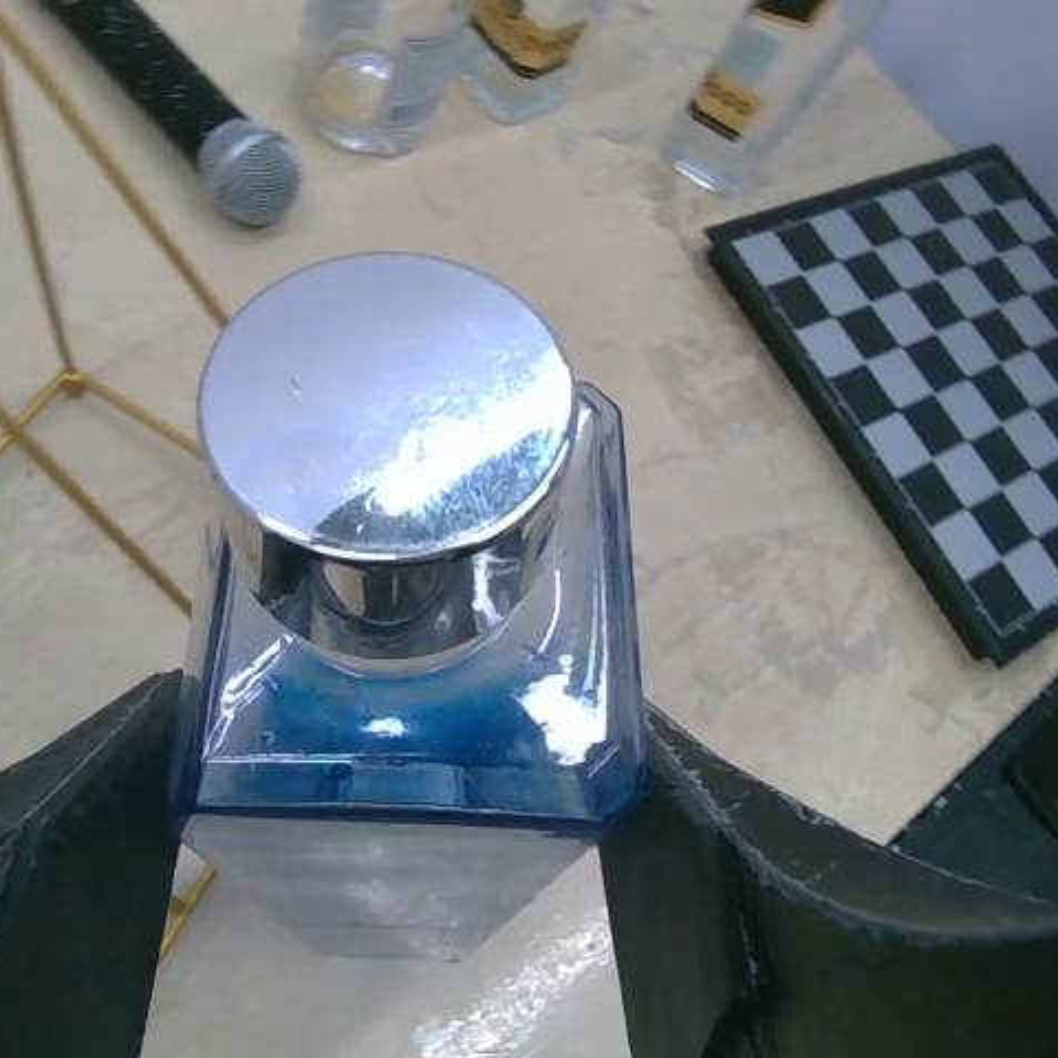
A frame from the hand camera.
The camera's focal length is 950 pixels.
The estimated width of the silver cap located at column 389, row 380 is 33 mm.
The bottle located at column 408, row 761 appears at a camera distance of 100 mm.
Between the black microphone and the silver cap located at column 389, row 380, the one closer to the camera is the silver cap.
